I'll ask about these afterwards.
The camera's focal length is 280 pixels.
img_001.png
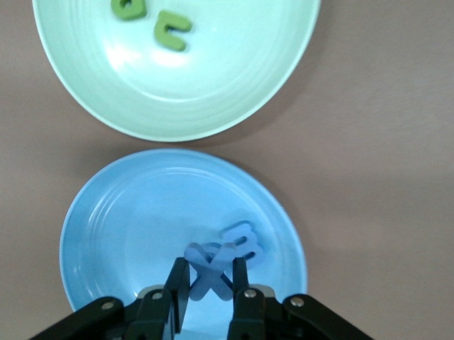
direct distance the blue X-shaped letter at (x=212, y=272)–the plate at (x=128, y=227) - 12.7 cm
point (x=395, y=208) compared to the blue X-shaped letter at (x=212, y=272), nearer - the blue X-shaped letter at (x=212, y=272)
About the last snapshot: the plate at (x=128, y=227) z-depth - 24.8 cm
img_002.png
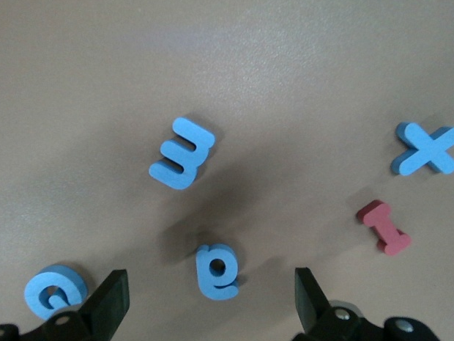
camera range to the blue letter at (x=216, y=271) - 17.2 cm
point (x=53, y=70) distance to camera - 15.0 cm
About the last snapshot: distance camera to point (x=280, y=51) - 14.8 cm
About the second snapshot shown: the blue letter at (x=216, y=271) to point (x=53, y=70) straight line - 14.4 cm
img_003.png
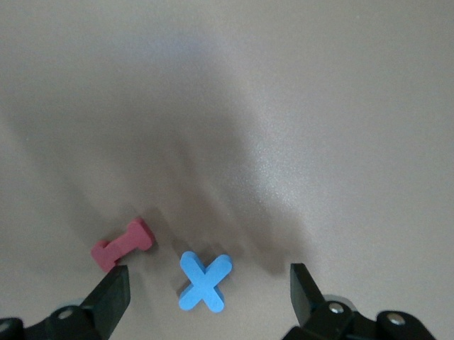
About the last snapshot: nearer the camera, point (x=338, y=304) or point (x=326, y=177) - point (x=338, y=304)
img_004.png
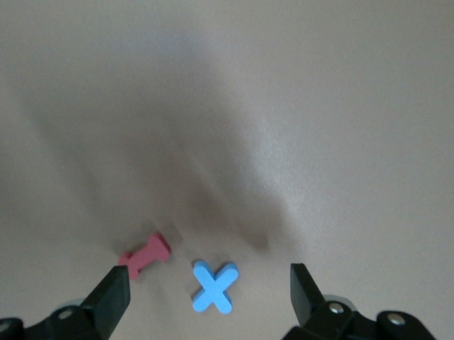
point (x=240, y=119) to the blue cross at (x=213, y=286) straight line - 10.8 cm
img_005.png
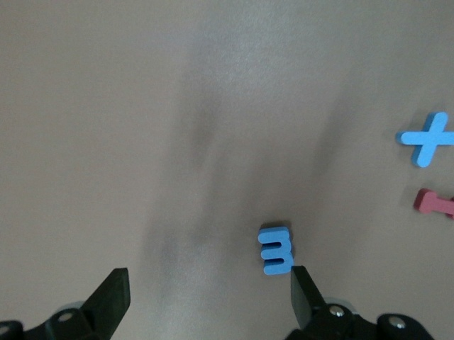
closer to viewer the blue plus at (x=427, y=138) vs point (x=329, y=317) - point (x=329, y=317)
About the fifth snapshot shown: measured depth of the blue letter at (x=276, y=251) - 21.2 cm
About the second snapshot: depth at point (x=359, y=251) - 17.0 cm
